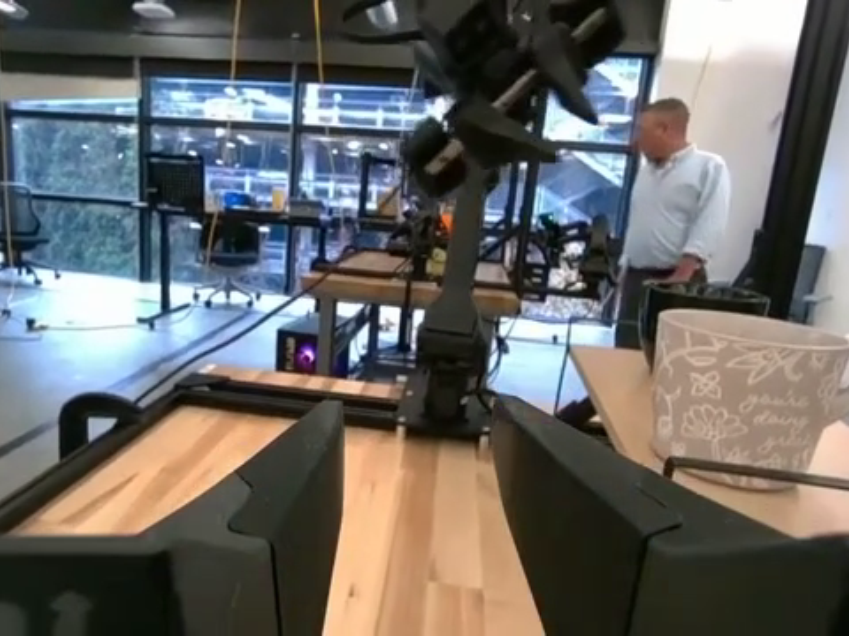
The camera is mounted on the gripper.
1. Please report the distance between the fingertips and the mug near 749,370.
11.9 inches
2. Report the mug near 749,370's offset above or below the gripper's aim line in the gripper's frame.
down 3.2 inches
